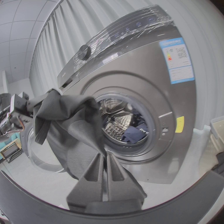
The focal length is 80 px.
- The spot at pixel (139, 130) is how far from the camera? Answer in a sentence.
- The distance between the camera and the spot at pixel (139, 130) comes out to 0.471 m.
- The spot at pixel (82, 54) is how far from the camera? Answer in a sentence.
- The distance between the camera and the spot at pixel (82, 54) comes out to 0.216 m.
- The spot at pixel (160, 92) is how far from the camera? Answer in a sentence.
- The distance between the camera and the spot at pixel (160, 92) comes out to 0.189 m.
